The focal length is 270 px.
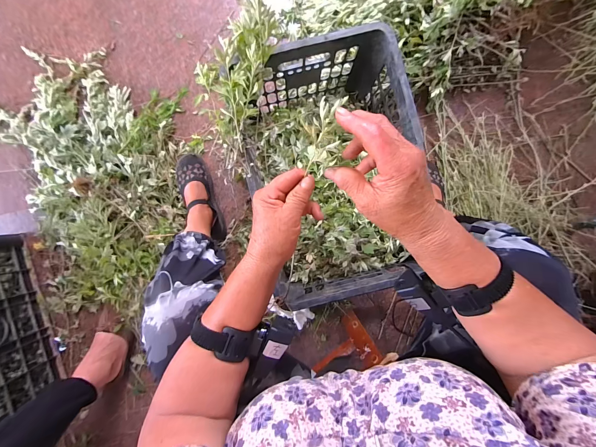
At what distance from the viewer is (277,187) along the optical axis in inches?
11.55

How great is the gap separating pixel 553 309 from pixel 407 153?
21.7 centimetres

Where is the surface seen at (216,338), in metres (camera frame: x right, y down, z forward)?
(-0.089, 0.126, 0.293)

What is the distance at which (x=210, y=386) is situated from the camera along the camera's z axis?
0.284m

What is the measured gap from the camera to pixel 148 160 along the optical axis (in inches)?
29.03

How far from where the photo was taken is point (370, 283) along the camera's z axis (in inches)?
20.16

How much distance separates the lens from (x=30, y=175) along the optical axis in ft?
2.490

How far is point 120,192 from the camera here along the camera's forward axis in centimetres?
72.4

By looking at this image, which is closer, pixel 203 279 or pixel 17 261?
pixel 203 279

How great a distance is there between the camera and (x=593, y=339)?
0.255m

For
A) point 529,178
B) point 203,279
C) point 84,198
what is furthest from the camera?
point 529,178

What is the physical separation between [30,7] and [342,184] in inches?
43.40

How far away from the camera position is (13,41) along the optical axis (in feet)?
2.506

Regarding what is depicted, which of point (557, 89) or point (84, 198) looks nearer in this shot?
point (84, 198)

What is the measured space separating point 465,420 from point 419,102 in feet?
2.655

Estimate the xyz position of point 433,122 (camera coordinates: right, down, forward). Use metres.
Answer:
(0.389, -0.290, 0.774)

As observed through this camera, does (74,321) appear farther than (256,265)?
Yes

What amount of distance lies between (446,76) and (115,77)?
92.6 cm

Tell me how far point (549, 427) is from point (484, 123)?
781 mm

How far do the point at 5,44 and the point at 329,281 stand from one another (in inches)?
44.02

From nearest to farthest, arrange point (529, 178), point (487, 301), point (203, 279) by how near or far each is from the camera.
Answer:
point (487, 301)
point (203, 279)
point (529, 178)

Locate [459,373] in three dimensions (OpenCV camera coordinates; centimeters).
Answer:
(16.7, 15.5, 27.8)

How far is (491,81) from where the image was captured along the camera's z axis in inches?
30.46
